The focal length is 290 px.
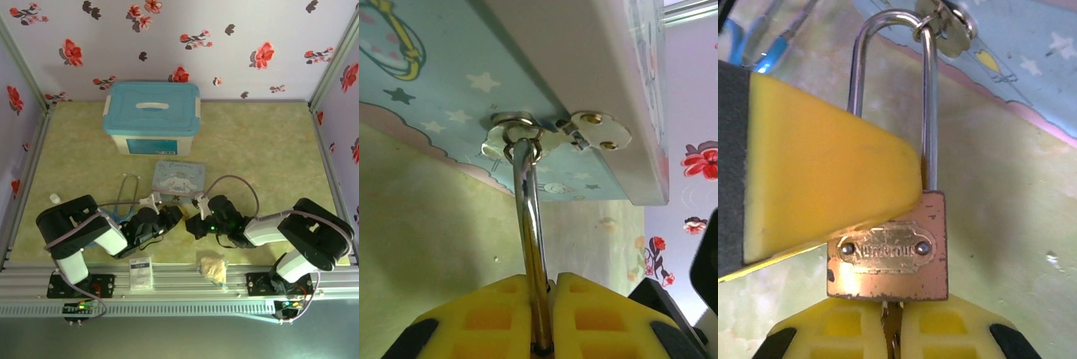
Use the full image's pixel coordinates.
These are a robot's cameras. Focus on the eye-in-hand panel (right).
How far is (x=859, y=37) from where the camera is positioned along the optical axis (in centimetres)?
8.5

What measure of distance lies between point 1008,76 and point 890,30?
76 millimetres

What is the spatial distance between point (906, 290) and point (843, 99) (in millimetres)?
124

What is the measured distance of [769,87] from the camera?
5.3 centimetres

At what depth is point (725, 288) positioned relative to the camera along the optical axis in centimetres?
16.2

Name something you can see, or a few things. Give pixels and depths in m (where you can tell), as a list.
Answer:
- padlock [886, 253]: 0.067 m
- key [888, 330]

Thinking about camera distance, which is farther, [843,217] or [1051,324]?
[1051,324]

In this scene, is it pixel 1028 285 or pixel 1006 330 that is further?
pixel 1028 285

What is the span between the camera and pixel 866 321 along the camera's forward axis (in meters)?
0.07

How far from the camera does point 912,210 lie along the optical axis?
68mm

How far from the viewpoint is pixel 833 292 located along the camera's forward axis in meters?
0.07

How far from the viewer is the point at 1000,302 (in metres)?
0.09

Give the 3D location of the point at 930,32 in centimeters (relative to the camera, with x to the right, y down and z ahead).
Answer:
(1.0, -4.2, 8.4)

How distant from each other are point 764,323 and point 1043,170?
5.57 inches

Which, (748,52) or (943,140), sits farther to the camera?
(748,52)

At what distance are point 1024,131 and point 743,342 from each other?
16.2 centimetres

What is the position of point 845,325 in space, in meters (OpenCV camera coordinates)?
(-0.013, 0.037, 0.072)

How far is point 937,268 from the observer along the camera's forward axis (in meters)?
0.07
